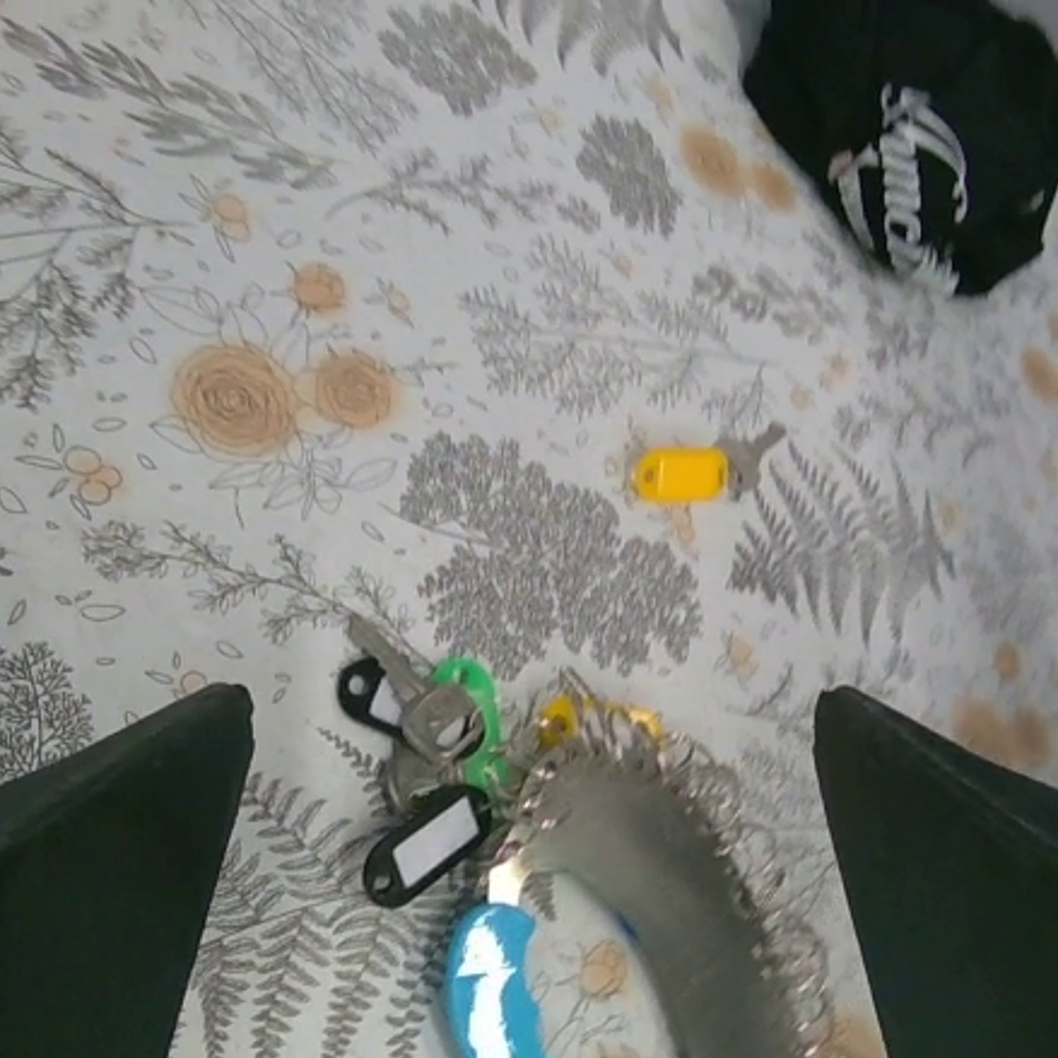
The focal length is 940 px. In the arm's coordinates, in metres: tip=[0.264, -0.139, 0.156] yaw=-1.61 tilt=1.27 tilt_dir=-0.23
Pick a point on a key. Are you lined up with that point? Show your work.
Key: at (745, 456)
Spot straight below the gripper: (268, 803)
Error right in the picture ≈ 0.192 m
Error up in the picture ≈ 0.162 m
Picture right, in the arm's axes = (cos(yaw), sin(yaw)) = (cos(-1.61), sin(-1.61)) = (-0.039, -0.999)
Picture up, in the arm's axes = (-sin(yaw), cos(yaw)) = (0.999, -0.039)
Move = error right × picture right + error up × picture up = 0.192 × (-0.039, -0.999) + 0.162 × (0.999, -0.039) = (0.154, -0.198) m
Target = tip + move = (0.264, -0.139) + (0.154, -0.198) = (0.418, -0.337) m
Distance to move = √(0.154² + (-0.198)²) = 0.251 m
Lined up (within 0.02 m)? 0.251 ≥ 0.02, so no
